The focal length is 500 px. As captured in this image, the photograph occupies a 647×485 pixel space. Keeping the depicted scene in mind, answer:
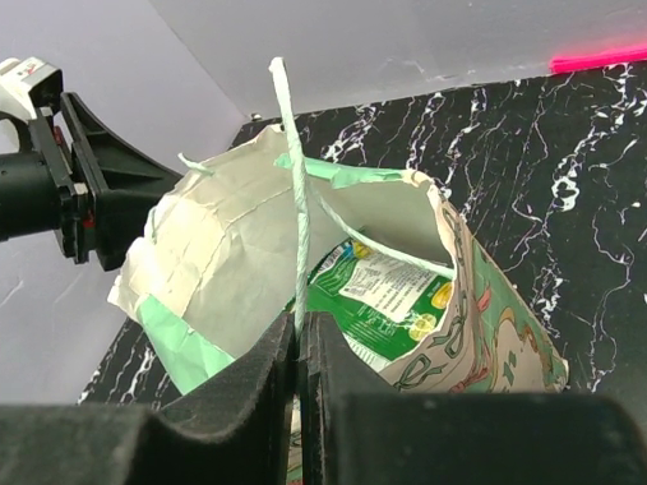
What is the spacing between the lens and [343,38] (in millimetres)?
698

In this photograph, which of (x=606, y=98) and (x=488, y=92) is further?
(x=488, y=92)

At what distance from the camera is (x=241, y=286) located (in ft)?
1.117

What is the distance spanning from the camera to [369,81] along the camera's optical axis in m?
0.739

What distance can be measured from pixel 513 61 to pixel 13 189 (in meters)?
0.555

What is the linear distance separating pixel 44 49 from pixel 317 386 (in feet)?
2.404

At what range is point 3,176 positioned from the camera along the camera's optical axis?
32.0 cm

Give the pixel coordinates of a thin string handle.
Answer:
(299, 181)

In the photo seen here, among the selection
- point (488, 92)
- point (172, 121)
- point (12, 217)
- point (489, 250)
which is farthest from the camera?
point (172, 121)

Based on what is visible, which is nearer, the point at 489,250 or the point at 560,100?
the point at 489,250

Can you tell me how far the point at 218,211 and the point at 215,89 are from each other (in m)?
0.603

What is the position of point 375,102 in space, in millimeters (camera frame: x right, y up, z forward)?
(76, 202, 735)

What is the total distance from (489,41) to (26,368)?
0.725m

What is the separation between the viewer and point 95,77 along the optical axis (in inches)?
28.33

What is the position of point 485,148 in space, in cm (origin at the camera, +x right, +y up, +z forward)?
(18.3, 10.5, 56.8)

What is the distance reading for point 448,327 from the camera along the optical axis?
20.0 centimetres

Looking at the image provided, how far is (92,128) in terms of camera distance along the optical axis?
35.7cm

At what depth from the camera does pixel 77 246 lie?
13.58 inches
